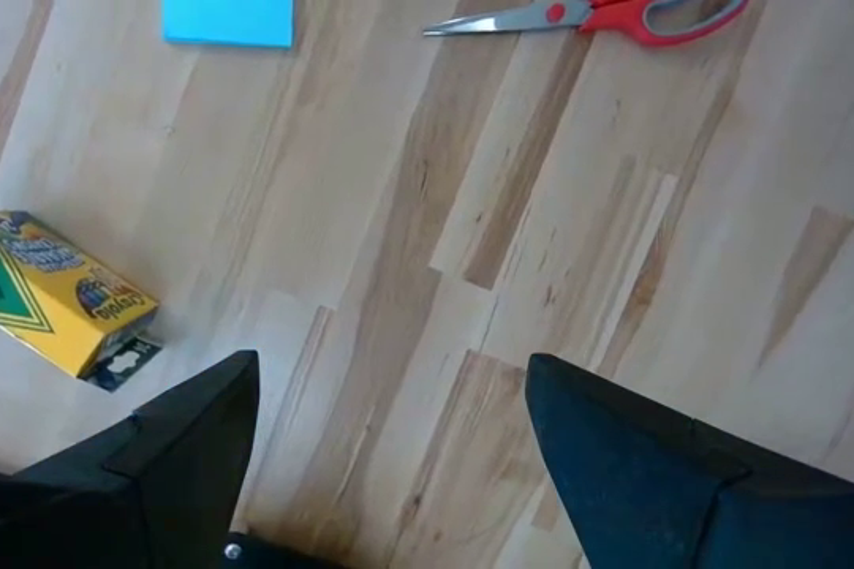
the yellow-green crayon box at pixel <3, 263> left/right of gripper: left
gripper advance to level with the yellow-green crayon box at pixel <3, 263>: 0.14 metres
